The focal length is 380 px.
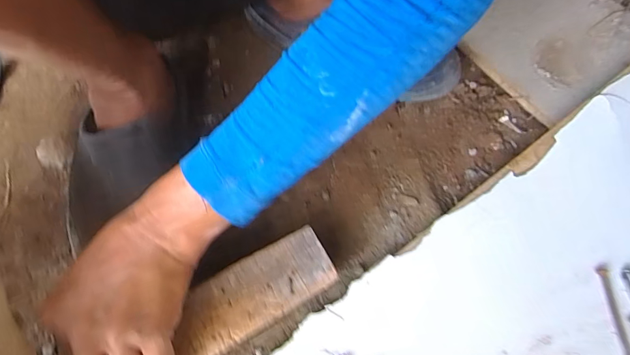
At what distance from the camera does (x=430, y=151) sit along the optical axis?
422 mm

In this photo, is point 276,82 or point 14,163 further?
point 14,163

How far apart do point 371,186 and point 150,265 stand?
22.8 centimetres

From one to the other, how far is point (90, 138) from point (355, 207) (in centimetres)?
25.0

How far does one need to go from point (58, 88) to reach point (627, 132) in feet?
2.013

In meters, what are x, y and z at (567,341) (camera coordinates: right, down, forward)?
(0.210, 0.137, 0.317)

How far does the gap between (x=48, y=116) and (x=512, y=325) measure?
0.509 m

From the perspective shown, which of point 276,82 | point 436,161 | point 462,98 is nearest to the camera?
point 276,82

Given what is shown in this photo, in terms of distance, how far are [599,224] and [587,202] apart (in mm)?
25

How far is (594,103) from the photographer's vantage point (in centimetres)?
41.1

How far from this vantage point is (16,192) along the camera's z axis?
0.369 m

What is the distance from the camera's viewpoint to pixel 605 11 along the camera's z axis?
51.8 centimetres

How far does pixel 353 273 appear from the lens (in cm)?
35.3

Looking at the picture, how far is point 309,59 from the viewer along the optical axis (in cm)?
22.9

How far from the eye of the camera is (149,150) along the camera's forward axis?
0.331 meters

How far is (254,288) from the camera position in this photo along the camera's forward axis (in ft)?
1.012

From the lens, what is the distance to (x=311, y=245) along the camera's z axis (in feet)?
1.062

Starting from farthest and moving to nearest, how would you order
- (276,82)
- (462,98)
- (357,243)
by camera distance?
(462,98), (357,243), (276,82)

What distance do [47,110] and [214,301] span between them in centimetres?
30.4

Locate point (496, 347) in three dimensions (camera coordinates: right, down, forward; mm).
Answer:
(151, 142, 315)

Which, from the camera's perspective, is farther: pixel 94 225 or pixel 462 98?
pixel 462 98

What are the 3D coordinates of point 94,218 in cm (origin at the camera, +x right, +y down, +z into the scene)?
(-19.8, 3.7, 32.9)

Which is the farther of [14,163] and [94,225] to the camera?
[14,163]
